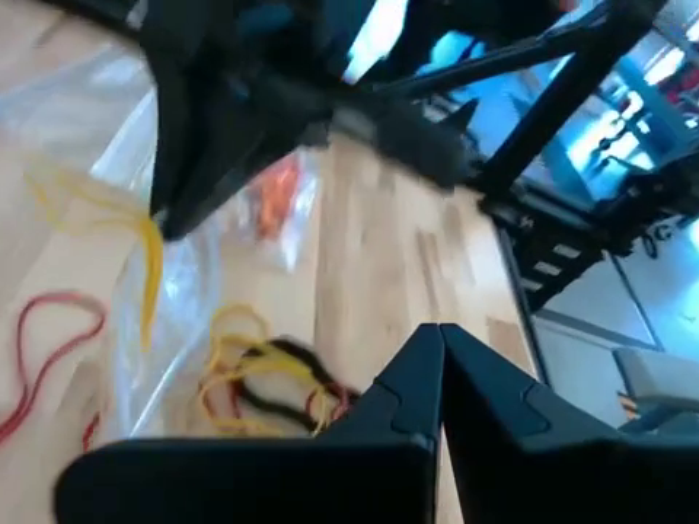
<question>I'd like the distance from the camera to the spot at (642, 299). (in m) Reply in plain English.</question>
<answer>Seen from the camera, the spot at (642, 299) lies at a depth of 2.511 meters.</answer>
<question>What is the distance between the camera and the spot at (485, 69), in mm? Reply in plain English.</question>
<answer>The spot at (485, 69) lies at roughly 496 millimeters from the camera.</answer>
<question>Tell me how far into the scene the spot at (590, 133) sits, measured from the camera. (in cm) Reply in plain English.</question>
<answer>From the lens, the spot at (590, 133) is about 373.7 centimeters away.</answer>
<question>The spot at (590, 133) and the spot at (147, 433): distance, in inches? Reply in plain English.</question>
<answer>In the real scene, the spot at (590, 133) and the spot at (147, 433) are separated by 166.6 inches, point to point.</answer>
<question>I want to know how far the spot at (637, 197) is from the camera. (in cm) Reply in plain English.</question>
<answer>From the lens, the spot at (637, 197) is about 64.3 centimeters away.</answer>
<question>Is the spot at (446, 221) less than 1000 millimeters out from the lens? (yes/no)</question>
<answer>Yes.</answer>
